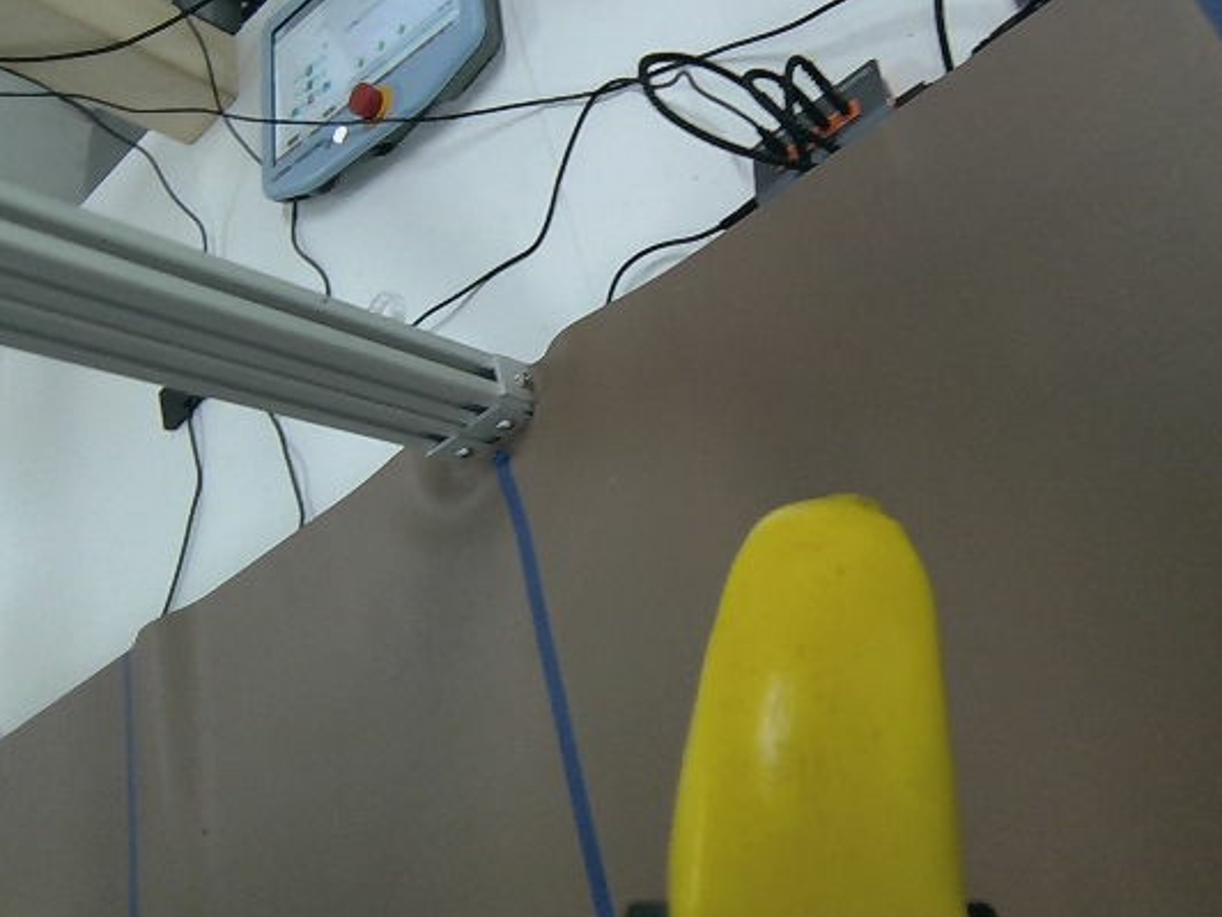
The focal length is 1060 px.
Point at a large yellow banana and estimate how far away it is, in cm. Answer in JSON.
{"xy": [816, 805], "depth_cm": 13.5}
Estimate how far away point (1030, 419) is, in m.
0.409
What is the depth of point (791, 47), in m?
0.667
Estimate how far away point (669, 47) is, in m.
0.735
